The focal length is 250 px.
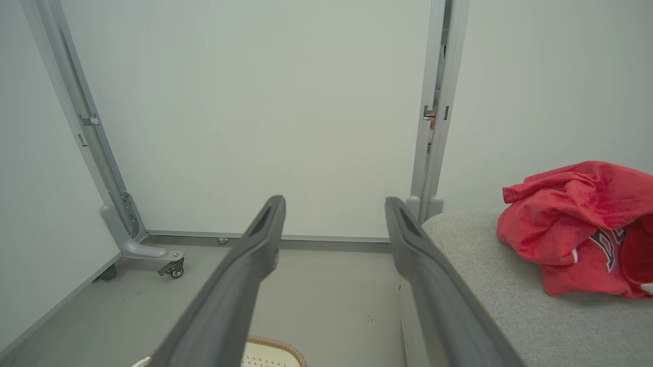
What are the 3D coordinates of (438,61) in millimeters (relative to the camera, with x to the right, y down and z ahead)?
(275, -297, 603)

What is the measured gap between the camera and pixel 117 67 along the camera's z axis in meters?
0.668

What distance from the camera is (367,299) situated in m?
0.695

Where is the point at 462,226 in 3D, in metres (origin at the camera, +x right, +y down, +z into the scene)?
(0.235, 0.074, 0.427)

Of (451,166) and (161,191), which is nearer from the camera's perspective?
(451,166)

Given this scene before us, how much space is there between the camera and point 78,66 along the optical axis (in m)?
0.668

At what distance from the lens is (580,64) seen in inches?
22.03

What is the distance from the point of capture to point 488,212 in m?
0.446

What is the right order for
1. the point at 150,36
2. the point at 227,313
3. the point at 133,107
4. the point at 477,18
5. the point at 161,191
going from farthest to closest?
the point at 161,191 > the point at 133,107 > the point at 150,36 > the point at 477,18 > the point at 227,313

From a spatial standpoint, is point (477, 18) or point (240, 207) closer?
point (477, 18)

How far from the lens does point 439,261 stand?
7.6 centimetres

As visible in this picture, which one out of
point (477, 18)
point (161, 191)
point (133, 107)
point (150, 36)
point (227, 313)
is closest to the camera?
point (227, 313)

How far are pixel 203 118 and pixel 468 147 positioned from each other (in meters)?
0.741

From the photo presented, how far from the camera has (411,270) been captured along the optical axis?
0.080m

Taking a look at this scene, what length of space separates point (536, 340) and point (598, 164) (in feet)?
0.681

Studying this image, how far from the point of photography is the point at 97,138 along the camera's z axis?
28.98 inches

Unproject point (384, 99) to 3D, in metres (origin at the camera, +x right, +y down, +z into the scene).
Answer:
(0.150, -0.216, 0.642)

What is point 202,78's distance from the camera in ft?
2.177

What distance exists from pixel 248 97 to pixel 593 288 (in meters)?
0.730

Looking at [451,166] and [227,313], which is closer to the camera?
[227,313]

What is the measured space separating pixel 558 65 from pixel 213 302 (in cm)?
82.9

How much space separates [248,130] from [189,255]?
1.725ft
